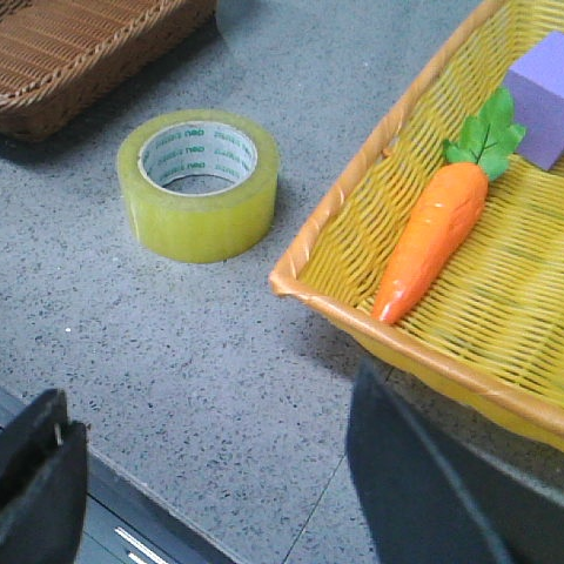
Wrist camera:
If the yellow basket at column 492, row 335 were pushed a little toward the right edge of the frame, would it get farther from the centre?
Yes

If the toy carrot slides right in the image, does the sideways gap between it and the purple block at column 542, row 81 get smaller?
Yes

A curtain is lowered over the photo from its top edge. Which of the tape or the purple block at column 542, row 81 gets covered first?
The purple block

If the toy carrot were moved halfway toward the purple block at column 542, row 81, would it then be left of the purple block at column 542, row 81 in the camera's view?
Yes

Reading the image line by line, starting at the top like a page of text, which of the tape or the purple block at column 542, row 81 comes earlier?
The purple block

